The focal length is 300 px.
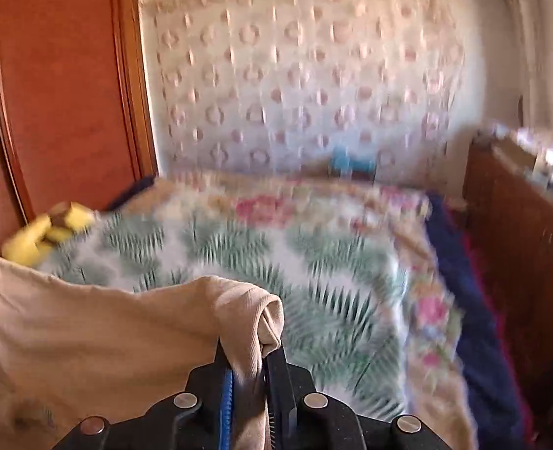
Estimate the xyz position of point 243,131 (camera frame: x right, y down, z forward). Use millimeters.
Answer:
(-218, -655, 2052)

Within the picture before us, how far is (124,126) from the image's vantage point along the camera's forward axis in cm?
124.5

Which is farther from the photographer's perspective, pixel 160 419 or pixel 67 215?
pixel 67 215

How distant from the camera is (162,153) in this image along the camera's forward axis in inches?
88.19

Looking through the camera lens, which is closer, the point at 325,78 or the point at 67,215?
the point at 67,215

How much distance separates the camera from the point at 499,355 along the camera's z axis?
0.52 m

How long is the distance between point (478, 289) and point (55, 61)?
1595 mm

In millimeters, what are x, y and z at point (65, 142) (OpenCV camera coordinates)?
(-775, -342, 913)

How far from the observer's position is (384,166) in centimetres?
191.6

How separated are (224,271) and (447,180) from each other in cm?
193.1

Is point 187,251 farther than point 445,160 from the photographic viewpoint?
No

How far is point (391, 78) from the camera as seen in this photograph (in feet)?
5.47

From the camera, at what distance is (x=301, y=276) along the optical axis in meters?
0.38

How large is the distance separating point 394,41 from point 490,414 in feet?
6.33

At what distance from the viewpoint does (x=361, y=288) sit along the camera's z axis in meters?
0.36

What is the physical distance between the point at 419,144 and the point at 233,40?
1.38 meters

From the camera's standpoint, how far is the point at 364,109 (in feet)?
5.95
